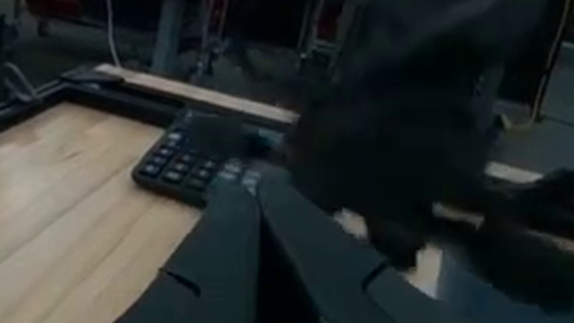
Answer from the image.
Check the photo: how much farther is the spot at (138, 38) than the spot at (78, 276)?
Approx. 292.0 cm.
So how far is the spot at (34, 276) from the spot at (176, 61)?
Approx. 289.4 cm.
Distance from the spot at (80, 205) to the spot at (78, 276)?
Approx. 10.2 cm.
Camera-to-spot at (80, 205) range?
Approx. 54.0 cm.
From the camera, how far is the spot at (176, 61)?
Approx. 325.0 cm.
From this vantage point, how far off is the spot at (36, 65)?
Approx. 311.9 cm.
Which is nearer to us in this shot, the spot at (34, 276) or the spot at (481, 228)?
The spot at (481, 228).
